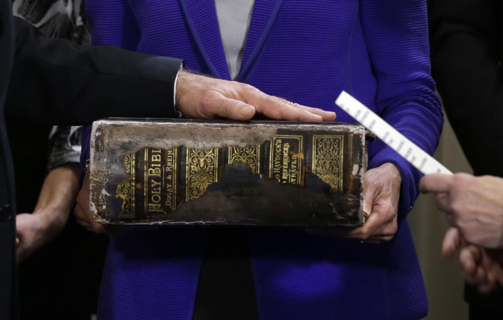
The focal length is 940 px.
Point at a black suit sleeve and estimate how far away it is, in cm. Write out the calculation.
Position in the image: (85, 81)
Endpoints: (11, 75), (173, 89)
Apparent size = sqrt((173 - 11)^2 + (89 - 75)^2) = 163 px
Physical size: about 21.6 cm
Depth = focal length * physical size / apparent size = 940 * 21.6 / 163 = 124.6 cm
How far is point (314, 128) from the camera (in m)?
1.11
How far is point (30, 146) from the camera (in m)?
1.61
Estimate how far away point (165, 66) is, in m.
1.22
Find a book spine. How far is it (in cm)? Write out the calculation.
Position in the image: (206, 168)
Endpoints: (117, 188), (351, 149)
Apparent size = sqrt((351 - 117)^2 + (188 - 149)^2) = 237 px
Physical size: about 28.1 cm
Depth = focal length * physical size / apparent size = 940 * 28.1 / 237 = 111.5 cm
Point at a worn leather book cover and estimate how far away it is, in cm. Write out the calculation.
Position in the image: (227, 172)
Endpoints: (90, 168), (362, 174)
Apparent size = sqrt((362 - 90)^2 + (174 - 168)^2) = 272 px
Physical size: about 32.3 cm
Depth = focal length * physical size / apparent size = 940 * 32.3 / 272 = 111.6 cm
